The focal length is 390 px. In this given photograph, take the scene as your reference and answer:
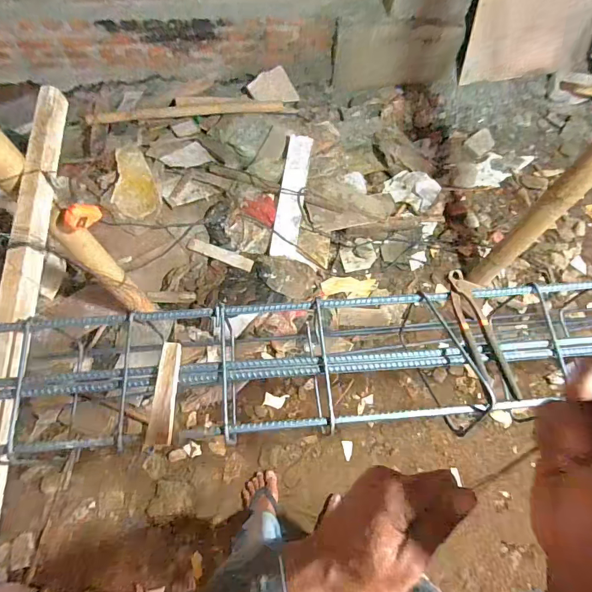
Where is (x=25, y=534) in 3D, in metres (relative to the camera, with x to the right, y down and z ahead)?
(-0.861, 0.760, 1.233)

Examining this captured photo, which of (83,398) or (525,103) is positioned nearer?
(83,398)

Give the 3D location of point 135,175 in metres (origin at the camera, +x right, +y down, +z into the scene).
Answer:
(-0.615, -0.460, 1.492)

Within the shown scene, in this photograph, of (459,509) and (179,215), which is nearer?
(459,509)

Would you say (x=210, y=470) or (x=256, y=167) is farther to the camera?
(x=256, y=167)

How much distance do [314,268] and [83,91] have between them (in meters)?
1.408

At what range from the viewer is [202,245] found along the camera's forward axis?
4.856 ft

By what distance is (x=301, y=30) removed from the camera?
177.5 centimetres

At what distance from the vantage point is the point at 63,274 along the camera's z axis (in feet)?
4.640

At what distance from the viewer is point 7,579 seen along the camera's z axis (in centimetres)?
119.1

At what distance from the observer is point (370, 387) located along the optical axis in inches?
52.99

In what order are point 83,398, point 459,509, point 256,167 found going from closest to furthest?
point 459,509, point 83,398, point 256,167

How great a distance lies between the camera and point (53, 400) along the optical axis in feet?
4.600

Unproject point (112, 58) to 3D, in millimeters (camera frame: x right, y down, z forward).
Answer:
(-835, -1081, 1778)

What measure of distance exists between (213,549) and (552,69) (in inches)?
100.00

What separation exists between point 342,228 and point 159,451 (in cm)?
106.2

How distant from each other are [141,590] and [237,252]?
111.9 cm

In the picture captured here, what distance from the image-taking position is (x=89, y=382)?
4.790 ft

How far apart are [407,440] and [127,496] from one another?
0.929 metres

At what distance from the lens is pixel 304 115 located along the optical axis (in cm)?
187.7

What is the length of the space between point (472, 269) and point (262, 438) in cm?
99.2

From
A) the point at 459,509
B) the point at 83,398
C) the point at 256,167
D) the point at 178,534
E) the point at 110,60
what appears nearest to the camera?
the point at 459,509

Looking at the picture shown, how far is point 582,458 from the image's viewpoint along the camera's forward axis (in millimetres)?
220
